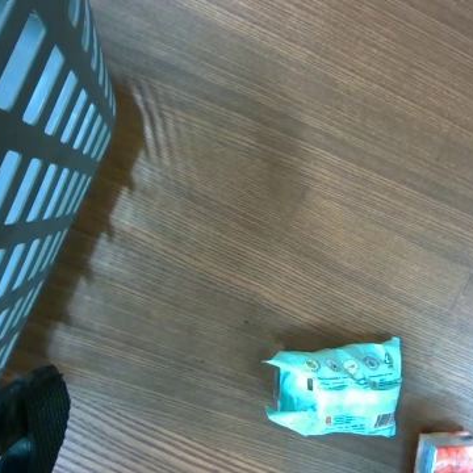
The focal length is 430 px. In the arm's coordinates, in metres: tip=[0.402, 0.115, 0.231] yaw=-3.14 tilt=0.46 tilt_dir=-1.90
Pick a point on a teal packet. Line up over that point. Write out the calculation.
Teal packet: pixel (337, 389)
Where the gripper would land: (229, 273)
Error right in the image ≈ 0.078 m
Error up in the image ≈ -0.083 m
Image right, in the arm's axes = (cos(yaw), sin(yaw)) = (cos(-3.14), sin(-3.14)) = (-1.000, -0.002)
Image up, in the arm's axes = (-sin(yaw), cos(yaw)) = (0.002, -1.000)
Move = error right × image right + error up × image up = 0.078 × (-1.000, -0.002) + (-0.083) × (0.002, -1.000) = (-0.078, 0.083) m
Goal = tip + move = (0.402, 0.115) + (-0.078, 0.083) = (0.324, 0.198) m
Distance to move = √((-0.078)² + 0.083²) = 0.114 m
Lined up before the move (within 0.02 m)? 0.114 ≥ 0.02, so no
